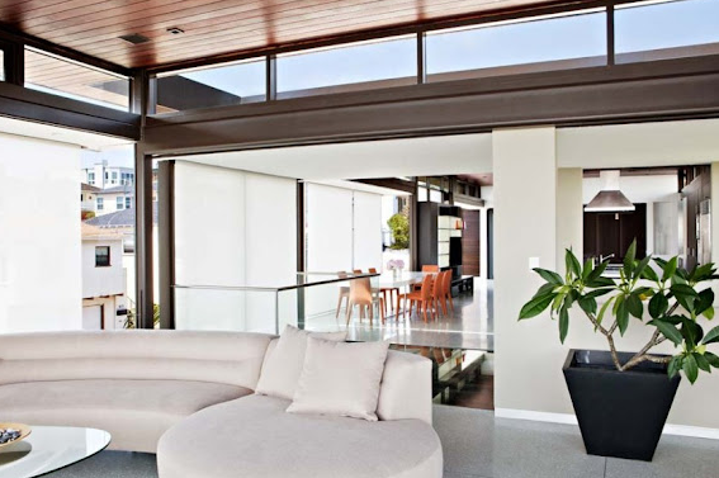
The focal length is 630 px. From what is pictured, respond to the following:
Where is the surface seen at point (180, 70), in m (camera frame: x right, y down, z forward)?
(-1.70, -1.60, 5.97)

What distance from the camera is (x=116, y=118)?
5.84m

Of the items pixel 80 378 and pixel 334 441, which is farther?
pixel 80 378

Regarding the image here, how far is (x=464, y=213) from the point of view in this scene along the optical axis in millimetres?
18201

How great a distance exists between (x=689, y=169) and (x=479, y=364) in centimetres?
498

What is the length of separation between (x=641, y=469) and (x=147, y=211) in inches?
191

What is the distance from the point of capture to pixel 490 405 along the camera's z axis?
5064mm

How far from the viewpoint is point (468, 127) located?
484cm

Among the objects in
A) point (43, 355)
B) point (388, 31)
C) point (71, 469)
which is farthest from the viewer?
point (388, 31)

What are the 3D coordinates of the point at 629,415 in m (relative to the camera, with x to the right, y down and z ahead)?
(1.61, 1.05, 3.80)

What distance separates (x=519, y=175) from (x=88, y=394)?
3.31m

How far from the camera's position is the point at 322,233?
10.1 metres

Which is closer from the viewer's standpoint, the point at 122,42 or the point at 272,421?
the point at 272,421

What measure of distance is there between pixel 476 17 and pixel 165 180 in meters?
3.54

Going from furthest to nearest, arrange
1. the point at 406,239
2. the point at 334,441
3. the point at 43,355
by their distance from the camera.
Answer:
1. the point at 406,239
2. the point at 43,355
3. the point at 334,441

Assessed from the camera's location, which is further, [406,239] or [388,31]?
[406,239]

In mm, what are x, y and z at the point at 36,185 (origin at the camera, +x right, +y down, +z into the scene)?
(-2879, -474, 5580)

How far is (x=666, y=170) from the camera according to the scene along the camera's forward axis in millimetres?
11528

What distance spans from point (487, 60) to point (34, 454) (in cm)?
392

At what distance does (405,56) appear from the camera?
511 centimetres

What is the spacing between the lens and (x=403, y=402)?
132 inches

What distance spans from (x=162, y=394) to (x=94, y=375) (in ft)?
2.52

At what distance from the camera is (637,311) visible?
3638mm
